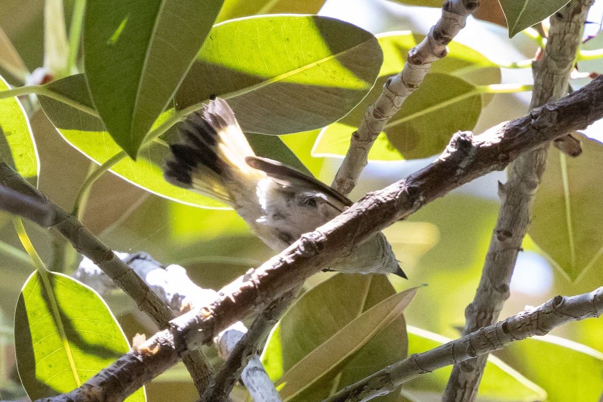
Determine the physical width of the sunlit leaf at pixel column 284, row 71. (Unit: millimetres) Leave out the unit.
51
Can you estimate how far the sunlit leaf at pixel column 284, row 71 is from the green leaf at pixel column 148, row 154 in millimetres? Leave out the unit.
81
